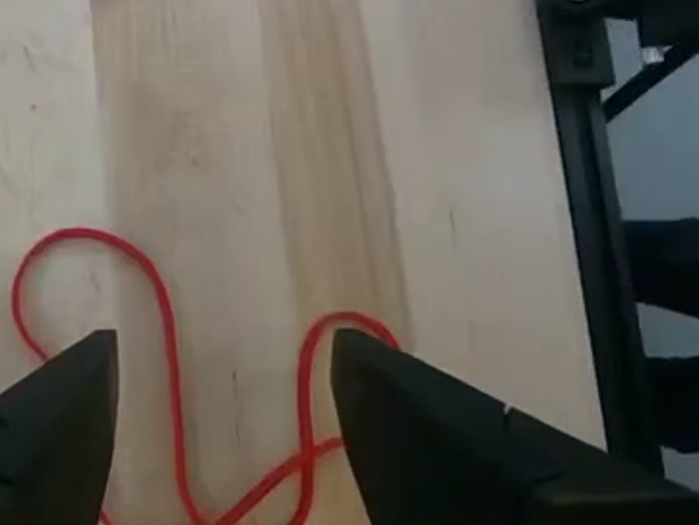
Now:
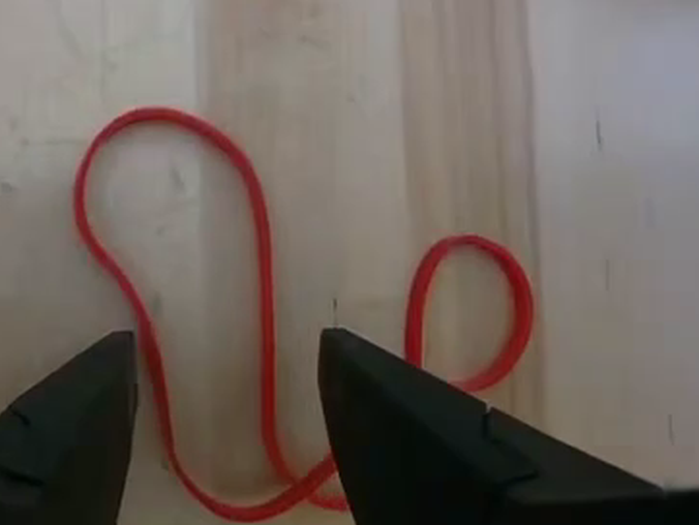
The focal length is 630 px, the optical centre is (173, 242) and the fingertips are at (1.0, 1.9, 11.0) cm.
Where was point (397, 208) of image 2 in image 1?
[283, 294]
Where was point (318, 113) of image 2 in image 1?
[210, 221]
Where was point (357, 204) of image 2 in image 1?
[247, 293]
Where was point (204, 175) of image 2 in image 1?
[117, 278]
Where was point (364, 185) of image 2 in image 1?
[253, 276]
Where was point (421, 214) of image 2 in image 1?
[303, 297]
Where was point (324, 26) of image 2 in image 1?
[210, 152]
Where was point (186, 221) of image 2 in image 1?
[104, 316]
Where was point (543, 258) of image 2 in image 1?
[414, 329]
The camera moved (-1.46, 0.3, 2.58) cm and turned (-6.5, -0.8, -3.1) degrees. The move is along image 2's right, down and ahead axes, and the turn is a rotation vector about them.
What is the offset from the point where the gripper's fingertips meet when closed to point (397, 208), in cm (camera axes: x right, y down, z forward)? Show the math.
Same point in image 1: (283, 294)
Lens distortion: small
With the camera's turn undone = (283, 294) rotated by (6.5, 0.8, 3.1) degrees = (291, 229)
Parallax in x = 291 - 397 = -106 px
Pixels from centre = 291 - 173 = 118 px
Depth = (focal length × move right - pixels from centre × move ahead) / parallax = (630 × (-1.46) - 118 × 2.58) / (-106) = (-919.8 - 304.44) / (-106) = -1224.24 / (-106) = 11.5 cm
Right of the camera = (x - centre x) × depth / focal length = (397 - 173) × 11.5 / 630 = 4.1 cm
Down from the camera = (y - centre y) × depth / focal length = (208 - 242) × 11.5 / 630 = -0.6 cm
From the fingertips = (right, down, depth) - fingertips = (4.1, -0.6, 11.5) - (1.0, 1.9, 11.0) = (3.1, -2.5, 0.5) cm
Is that point where the fingertips would close? no
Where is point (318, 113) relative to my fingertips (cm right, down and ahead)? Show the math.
Same point in image 1: (210, 221)
Lens distortion: small
With the camera's turn undone = (210, 221) rotated by (6.5, 0.8, 3.1) degrees = (222, 151)
Parallax in x = 222 - 318 = -96 px
Pixels from centre = 222 - 173 = 49 px
Depth = (focal length × move right - pixels from centre × move ahead) / parallax = (630 × (-1.46) - 49 × 2.58) / (-96) = (-919.8 - 126.42) / (-96) = -1046.22 / (-96) = 10.9 cm
Right of the camera = (x - centre x) × depth / focal length = (318 - 173) × 10.9 / 630 = 2.5 cm
Down from the camera = (y - centre y) × depth / focal length = (113 - 242) × 10.9 / 630 = -2.2 cm
From the fingertips = (right, down, depth) - fingertips = (2.5, -2.2, 10.9) - (1.0, 1.9, 11.0) = (1.5, -4.1, -0.1) cm
Is that point where the fingertips would close? no
